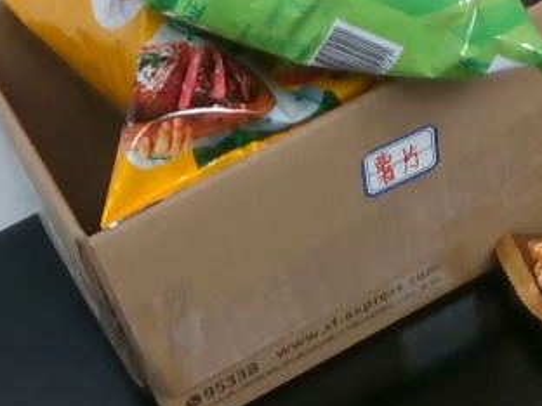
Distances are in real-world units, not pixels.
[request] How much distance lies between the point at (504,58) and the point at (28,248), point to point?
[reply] 13.7 inches
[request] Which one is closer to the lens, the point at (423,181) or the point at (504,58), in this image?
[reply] the point at (504,58)
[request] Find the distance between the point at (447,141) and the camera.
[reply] 18.8 inches
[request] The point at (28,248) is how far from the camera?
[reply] 25.3 inches
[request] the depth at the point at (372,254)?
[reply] 19.6 inches
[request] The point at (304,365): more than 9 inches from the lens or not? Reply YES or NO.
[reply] YES
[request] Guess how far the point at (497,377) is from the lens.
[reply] 20.2 inches
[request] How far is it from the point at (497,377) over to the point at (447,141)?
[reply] 4.7 inches
